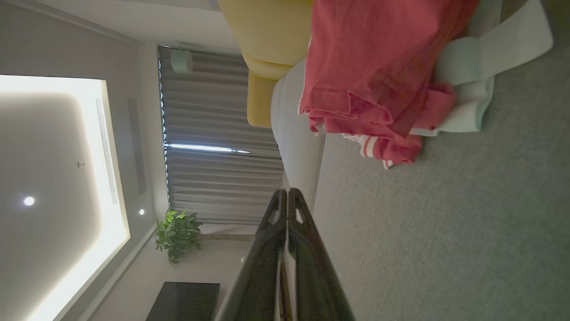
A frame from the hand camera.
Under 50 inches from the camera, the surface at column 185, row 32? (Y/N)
N.
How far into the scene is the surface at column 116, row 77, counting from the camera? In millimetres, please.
I'd estimate 2711 millimetres.
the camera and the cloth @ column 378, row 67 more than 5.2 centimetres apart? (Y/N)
Y.
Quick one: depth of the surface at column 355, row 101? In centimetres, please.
Maybe 14.4 centimetres.
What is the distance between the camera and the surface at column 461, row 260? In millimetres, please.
Close to 124 millimetres.
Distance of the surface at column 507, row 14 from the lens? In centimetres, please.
10.5 centimetres or so.
